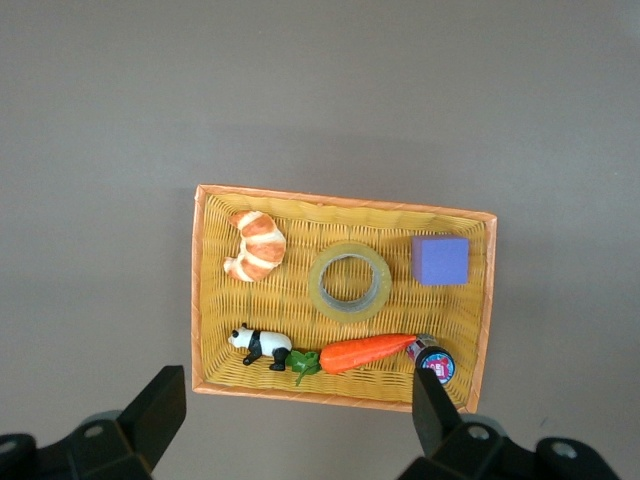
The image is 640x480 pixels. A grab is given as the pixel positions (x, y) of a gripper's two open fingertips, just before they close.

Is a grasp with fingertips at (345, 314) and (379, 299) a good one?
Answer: No

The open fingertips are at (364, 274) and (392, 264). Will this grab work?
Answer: Yes

